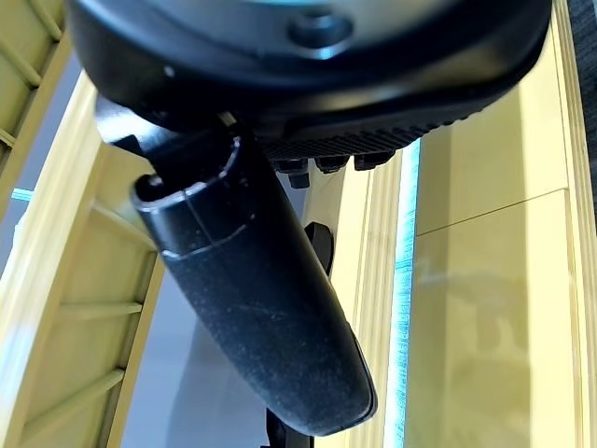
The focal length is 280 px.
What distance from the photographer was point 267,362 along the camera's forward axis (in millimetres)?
77

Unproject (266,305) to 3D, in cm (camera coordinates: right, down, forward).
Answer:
(-0.8, 1.9, 7.1)

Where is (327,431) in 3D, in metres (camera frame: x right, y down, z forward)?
(0.010, 0.067, 0.094)

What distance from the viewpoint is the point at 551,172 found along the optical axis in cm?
52.9

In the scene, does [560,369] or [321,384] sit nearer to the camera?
[321,384]

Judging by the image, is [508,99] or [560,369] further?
[508,99]

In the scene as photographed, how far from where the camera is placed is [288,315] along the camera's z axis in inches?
2.89

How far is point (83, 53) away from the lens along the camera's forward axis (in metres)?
0.05

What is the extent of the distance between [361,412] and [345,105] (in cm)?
9.6

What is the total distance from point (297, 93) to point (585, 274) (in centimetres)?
61.6

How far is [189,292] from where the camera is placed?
0.226 feet

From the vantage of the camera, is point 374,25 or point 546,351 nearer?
point 374,25

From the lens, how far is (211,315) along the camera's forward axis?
0.234 feet

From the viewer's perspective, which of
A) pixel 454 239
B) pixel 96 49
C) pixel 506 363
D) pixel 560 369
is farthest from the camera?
pixel 454 239

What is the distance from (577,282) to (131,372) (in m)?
0.86

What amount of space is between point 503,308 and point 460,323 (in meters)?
0.12

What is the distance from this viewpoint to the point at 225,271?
0.216ft

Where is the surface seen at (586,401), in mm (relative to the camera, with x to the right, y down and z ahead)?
(428, 252, 404)

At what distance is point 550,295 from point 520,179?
0.798 ft

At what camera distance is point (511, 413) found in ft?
1.65

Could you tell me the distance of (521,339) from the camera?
517 millimetres

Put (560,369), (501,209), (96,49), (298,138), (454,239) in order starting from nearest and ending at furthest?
(96,49) < (298,138) < (560,369) < (501,209) < (454,239)

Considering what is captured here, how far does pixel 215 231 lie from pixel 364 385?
0.07 m
